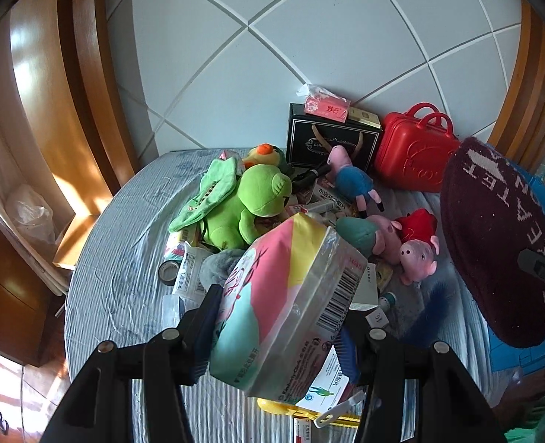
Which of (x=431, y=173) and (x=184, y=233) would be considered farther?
(x=431, y=173)

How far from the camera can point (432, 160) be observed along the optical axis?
57.1 cm

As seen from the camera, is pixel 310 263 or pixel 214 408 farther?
pixel 214 408

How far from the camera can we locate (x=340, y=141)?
24.93 inches

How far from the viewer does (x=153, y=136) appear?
730 millimetres

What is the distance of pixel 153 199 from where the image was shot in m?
0.60

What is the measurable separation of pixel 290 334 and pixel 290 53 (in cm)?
72.5

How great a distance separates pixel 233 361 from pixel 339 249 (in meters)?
0.06

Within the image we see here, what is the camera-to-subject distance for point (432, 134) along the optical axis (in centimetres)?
52.3

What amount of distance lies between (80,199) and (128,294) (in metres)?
0.64

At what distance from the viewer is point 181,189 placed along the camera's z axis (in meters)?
0.63

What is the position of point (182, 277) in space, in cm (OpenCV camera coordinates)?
(-16.7, 10.3, 39.4)

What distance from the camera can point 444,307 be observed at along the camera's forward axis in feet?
1.36

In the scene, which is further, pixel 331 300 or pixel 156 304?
pixel 156 304

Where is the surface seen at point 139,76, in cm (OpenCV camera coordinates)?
(-43.6, -48.3, 55.0)

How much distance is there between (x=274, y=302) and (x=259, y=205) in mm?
341

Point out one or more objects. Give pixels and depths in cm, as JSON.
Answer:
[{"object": "tissue pack", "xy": [287, 307], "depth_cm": 7.4}, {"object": "bed", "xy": [123, 278], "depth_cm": 43.7}]

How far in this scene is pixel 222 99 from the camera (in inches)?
25.95
